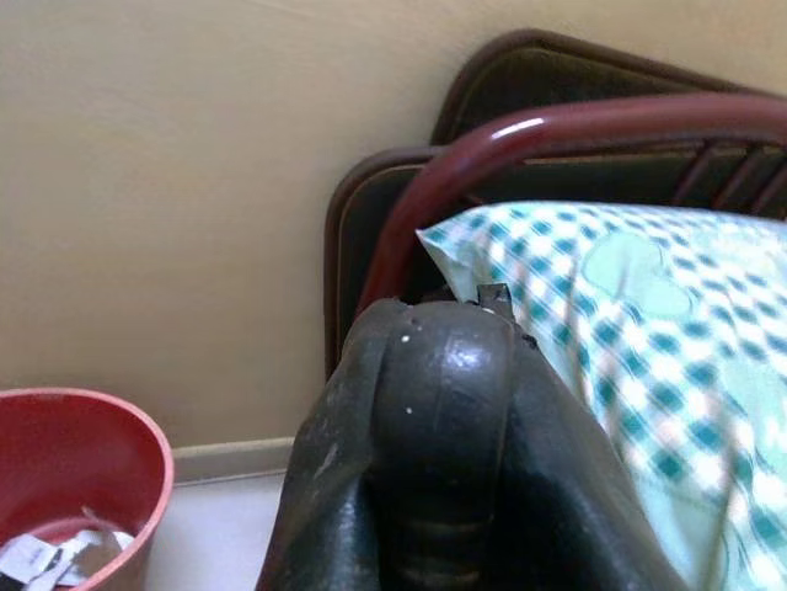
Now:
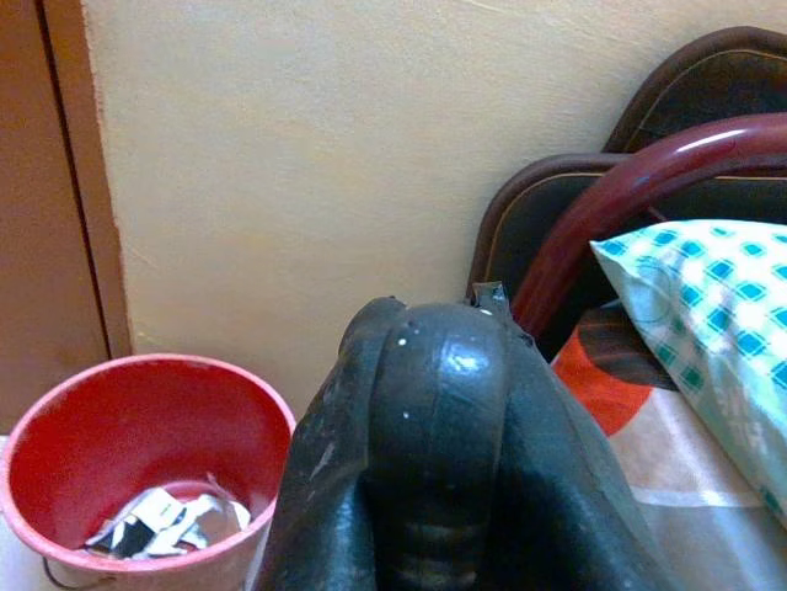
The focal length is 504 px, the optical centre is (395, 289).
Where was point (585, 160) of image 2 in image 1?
[413, 153]
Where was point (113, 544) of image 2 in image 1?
out of view
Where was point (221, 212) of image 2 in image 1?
[49, 231]
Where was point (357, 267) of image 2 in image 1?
[211, 274]
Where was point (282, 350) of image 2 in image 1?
[146, 366]
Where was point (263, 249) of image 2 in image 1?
[105, 265]
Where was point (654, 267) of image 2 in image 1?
[470, 250]
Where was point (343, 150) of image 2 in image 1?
[174, 158]
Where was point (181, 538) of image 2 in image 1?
[57, 583]
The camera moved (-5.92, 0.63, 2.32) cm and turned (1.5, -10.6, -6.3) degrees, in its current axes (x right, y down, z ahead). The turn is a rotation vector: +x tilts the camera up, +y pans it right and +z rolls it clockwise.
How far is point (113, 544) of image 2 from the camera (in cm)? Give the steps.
In image 1: out of view, so can't triangulate
Depth by eye ≈ 67.0 cm
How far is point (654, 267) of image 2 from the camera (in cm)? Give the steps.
In image 1: (470, 250)
Lens distortion: small
Without the rotation = (470, 250) rotated by (-1.5, 10.6, 6.3) degrees = (572, 276)
Disparity in x = 572 - 654 = -82 px
Pixels from centre = 572 - 395 = 177 px
Depth = (focal length × move right - pixels from centre × move ahead) / disparity = (504 × (-5.92) - 177 × 2.32) / (-82) = (-2983.68 - 410.64) / (-82) = -3394.32 / (-82) = 41.4 cm
